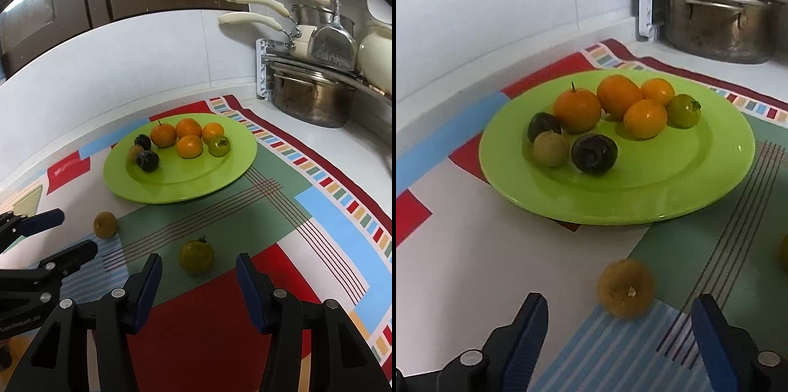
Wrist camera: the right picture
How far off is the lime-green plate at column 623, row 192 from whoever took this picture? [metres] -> It's roughly 0.194 metres from the lens.
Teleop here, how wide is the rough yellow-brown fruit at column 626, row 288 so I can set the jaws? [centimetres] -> Maybe 2.9 centimetres.
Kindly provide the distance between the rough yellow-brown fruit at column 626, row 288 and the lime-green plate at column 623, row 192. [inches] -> About 2.9 inches apart.
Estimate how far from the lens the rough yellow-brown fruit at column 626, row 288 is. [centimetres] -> Roughly 13.8 centimetres.
